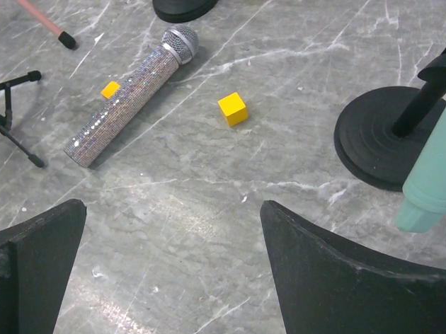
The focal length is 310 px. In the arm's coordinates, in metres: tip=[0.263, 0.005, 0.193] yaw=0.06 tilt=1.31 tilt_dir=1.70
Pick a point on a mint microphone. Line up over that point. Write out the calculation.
Mint microphone: at (443, 169)
Going straight down, the gripper lands at: (227, 260)
Offset right in the image ≈ 0.147 m
Offset up in the image ≈ 0.028 m
Image right, in the arm's axes = (cos(yaw), sin(yaw)) = (cos(0.06), sin(0.06)) = (0.998, 0.060)
Image up, in the arm's axes = (-sin(yaw), cos(yaw)) = (-0.060, 0.998)
Move = offset right × image right + offset up × image up = 0.147 × (0.998, 0.060) + 0.028 × (-0.060, 0.998) = (0.145, 0.037) m
New position = tip + move = (0.263, 0.005) + (0.145, 0.037) = (0.408, 0.042) m
Length of the move = √(0.145² + 0.037²) = 0.150 m
Already lined up (within 0.02 m)? 0.150 ≥ 0.02, so no
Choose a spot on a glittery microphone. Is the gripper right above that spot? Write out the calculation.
Glittery microphone: at (128, 99)
Going straight down, the gripper lands at: (227, 260)
Offset right in the image ≈ -0.108 m
Offset up in the image ≈ 0.195 m
Image right, in the arm's axes = (cos(yaw), sin(yaw)) = (cos(0.06), sin(0.06)) = (0.998, 0.060)
Image up, in the arm's axes = (-sin(yaw), cos(yaw)) = (-0.060, 0.998)
Move = offset right × image right + offset up × image up = -0.108 × (0.998, 0.060) + 0.195 × (-0.060, 0.998) = (-0.119, 0.188) m
New position = tip + move = (0.263, 0.005) + (-0.119, 0.188) = (0.144, 0.193) m
Length of the move = √((-0.119)² + 0.188²) = 0.222 m
Lined up (within 0.02 m)? 0.222 ≥ 0.02, so no
